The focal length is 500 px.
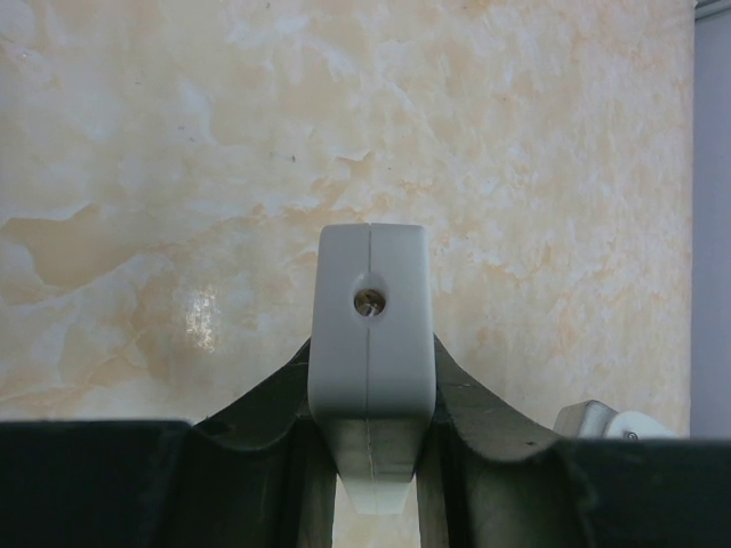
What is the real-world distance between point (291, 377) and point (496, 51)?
0.345 meters

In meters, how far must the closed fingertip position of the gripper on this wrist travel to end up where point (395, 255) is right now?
0.064

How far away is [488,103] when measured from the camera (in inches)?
14.17

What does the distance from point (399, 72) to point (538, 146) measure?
0.548 feet

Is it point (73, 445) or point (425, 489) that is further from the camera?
point (425, 489)

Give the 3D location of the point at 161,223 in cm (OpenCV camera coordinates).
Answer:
(-8.3, -2.1, 20.3)

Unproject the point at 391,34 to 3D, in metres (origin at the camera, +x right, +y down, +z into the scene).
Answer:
(0.015, -0.143, 0.293)

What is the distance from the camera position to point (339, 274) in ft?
0.289

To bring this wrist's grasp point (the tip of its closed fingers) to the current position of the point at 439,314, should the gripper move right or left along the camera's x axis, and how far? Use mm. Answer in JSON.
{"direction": "right", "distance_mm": 45}

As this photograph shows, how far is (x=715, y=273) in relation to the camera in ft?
2.355

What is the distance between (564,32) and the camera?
1.444ft

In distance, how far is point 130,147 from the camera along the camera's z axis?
19.5cm

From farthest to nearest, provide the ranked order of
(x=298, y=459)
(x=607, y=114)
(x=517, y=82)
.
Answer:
(x=607, y=114) > (x=517, y=82) > (x=298, y=459)

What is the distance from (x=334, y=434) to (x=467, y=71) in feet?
1.036

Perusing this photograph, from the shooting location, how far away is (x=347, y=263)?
0.089 m

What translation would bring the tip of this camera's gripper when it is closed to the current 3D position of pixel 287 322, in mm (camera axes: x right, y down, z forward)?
(-41, 4, 94)

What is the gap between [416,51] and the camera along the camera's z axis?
1.009 ft

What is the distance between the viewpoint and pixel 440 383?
9.7cm

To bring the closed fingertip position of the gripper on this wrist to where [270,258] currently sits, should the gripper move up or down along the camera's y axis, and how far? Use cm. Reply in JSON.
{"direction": "up", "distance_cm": 2.7}

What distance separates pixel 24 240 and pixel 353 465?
144mm

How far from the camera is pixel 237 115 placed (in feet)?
0.742

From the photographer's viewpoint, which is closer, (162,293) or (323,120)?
(162,293)

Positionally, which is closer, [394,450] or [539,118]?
[394,450]

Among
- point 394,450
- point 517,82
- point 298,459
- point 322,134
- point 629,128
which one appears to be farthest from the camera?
point 629,128

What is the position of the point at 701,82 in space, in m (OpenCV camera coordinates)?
(0.528, -0.300, 0.756)

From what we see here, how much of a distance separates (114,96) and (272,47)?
3.20 inches
